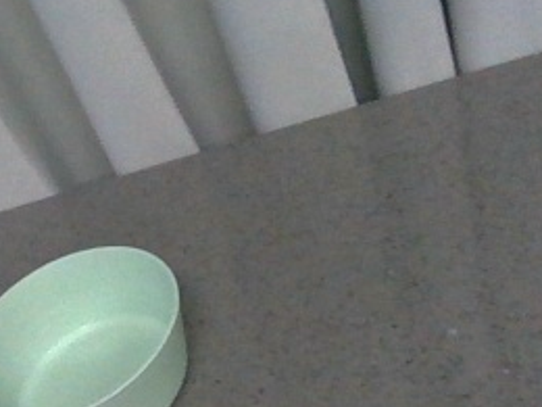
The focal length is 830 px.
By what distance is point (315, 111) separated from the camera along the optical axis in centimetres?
56.5

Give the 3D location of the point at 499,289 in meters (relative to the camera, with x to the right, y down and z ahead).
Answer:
(0.104, 0.041, 0.406)

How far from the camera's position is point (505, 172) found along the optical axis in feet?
1.551

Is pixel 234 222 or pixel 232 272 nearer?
pixel 232 272

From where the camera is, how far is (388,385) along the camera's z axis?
0.376 meters

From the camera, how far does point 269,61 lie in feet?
1.777

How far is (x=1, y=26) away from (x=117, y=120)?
0.319ft

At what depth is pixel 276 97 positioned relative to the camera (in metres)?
0.557

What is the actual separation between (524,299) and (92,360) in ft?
0.702

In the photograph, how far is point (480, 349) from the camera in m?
0.380

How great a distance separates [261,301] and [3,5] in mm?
259

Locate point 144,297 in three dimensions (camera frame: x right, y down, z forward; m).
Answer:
(-0.066, 0.049, 0.431)

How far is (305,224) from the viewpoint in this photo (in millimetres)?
483

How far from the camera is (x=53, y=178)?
0.597 metres

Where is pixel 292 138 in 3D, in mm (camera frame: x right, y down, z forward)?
(12, -40, 555)

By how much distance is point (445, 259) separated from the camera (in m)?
0.430

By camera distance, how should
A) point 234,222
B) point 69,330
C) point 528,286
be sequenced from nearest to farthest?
1. point 528,286
2. point 69,330
3. point 234,222

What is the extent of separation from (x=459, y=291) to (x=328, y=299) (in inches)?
2.46

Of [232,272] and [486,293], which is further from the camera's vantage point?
[232,272]

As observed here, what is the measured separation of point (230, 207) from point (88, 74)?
127mm

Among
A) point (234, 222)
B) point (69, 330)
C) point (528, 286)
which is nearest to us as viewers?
point (528, 286)

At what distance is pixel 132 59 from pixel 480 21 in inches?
8.33
